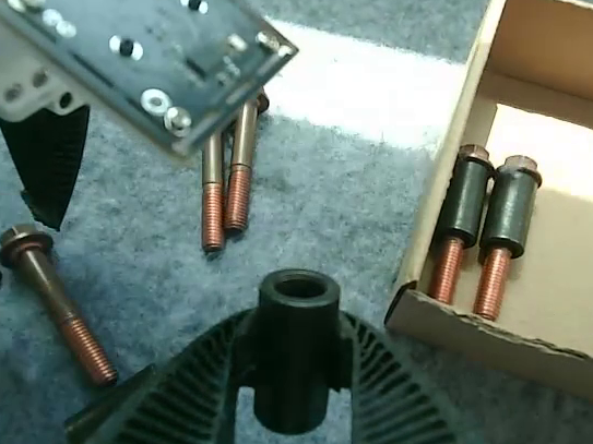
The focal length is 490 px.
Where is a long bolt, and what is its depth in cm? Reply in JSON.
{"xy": [26, 247], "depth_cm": 19.2}
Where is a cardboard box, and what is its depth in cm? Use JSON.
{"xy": [560, 88], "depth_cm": 25.1}
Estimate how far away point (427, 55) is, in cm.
26.2
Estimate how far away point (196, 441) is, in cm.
8.1
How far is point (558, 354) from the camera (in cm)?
14.6
